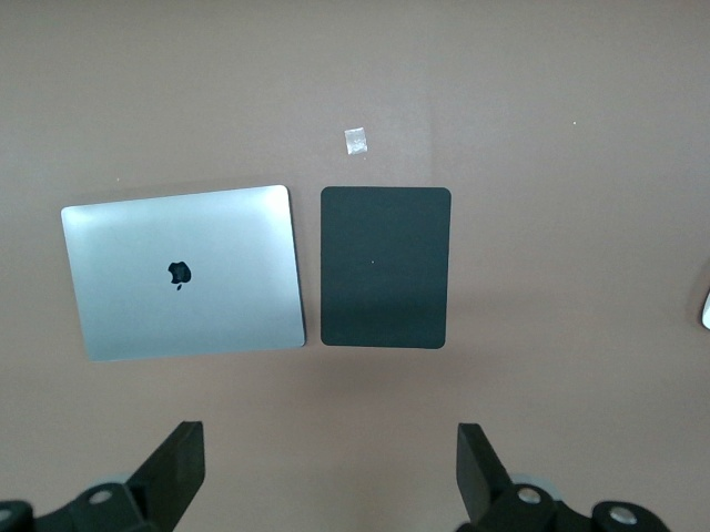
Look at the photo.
| the spot at (178, 95) distance to camera | 54.2 centimetres |
| laptop pixel | (183, 273) |
| the spot at (436, 62) z distance from camera | 51.8 centimetres |
